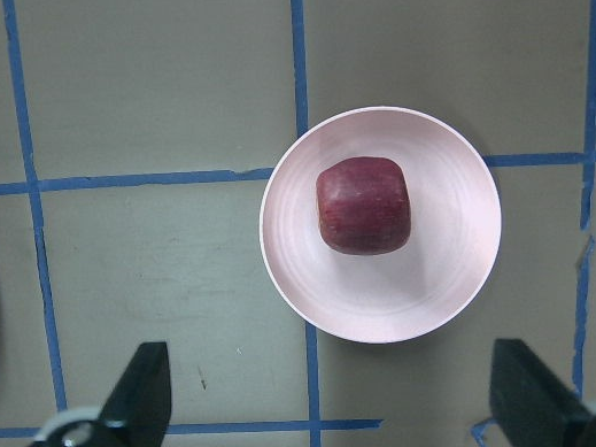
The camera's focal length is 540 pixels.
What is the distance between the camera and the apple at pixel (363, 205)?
Approximately 38.1 centimeters
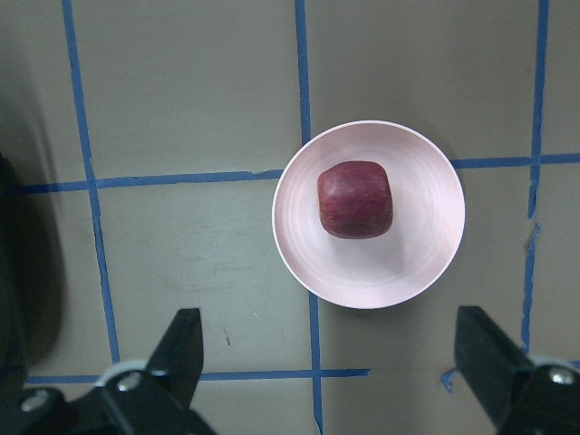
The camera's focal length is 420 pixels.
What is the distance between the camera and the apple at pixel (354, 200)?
Approximately 37.6 centimeters
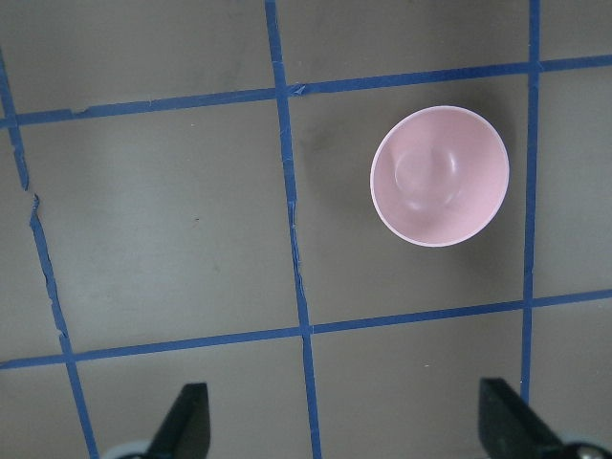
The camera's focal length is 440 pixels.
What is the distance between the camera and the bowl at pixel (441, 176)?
Approximately 42.4 centimeters
